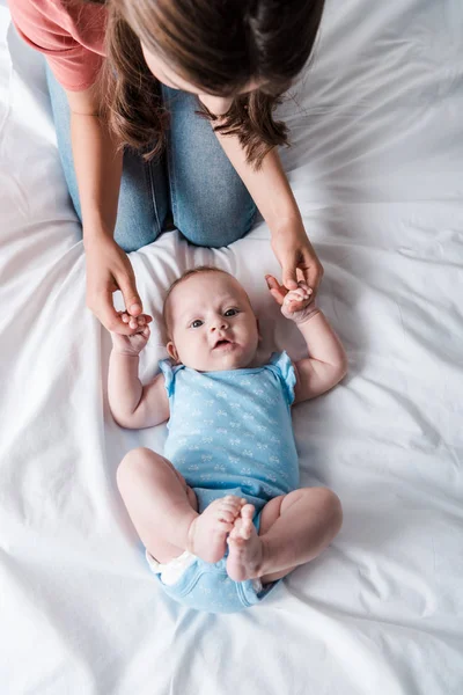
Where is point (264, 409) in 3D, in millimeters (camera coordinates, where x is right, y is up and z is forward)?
(55, -104, 1106)

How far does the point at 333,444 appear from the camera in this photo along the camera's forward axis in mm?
1113

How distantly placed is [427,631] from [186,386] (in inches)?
20.7

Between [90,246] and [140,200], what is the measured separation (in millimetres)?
258

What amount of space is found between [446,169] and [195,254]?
1.93 feet

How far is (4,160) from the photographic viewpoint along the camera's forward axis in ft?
4.46

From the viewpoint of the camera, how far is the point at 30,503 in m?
0.98

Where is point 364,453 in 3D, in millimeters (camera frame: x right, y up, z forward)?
(220, -176, 1098)

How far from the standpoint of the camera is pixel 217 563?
900 mm

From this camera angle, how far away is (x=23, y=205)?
1.34 m

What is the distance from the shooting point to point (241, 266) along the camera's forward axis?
4.44 ft

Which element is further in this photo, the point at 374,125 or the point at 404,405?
the point at 374,125

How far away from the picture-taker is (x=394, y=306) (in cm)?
124

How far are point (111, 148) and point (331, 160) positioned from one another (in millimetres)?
520

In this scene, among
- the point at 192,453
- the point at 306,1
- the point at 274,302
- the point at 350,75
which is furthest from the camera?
the point at 350,75

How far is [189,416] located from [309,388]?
224 millimetres

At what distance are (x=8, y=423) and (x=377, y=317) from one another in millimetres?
678

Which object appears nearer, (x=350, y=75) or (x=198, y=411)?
(x=198, y=411)

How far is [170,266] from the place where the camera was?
4.38ft

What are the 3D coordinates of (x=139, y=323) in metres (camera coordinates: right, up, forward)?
(-0.15, 0.04, 1.08)

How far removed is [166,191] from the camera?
143cm

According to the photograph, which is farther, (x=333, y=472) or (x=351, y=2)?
(x=351, y=2)

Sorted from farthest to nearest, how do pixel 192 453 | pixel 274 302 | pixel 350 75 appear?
pixel 350 75, pixel 274 302, pixel 192 453
